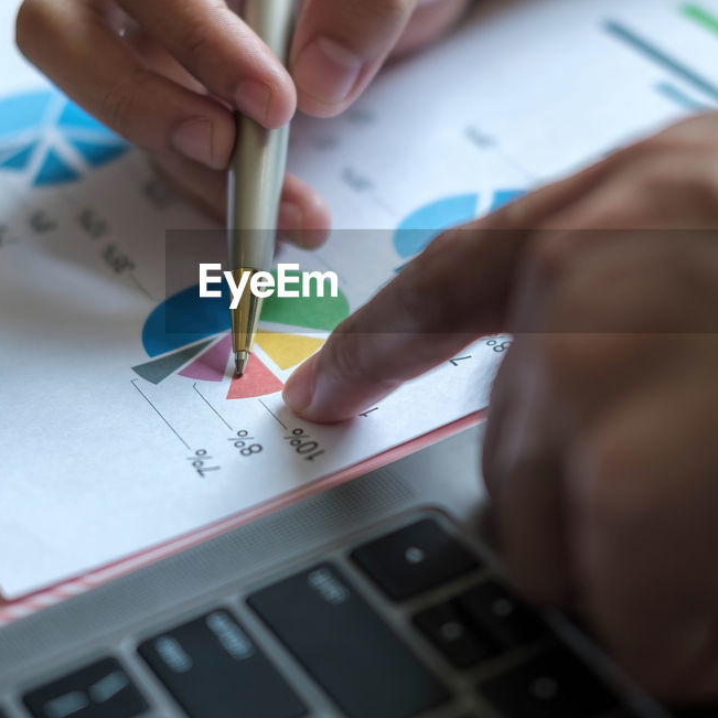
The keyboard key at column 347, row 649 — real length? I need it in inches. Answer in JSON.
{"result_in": 1.2}
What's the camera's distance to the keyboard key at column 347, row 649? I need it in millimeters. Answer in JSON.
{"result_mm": 292}
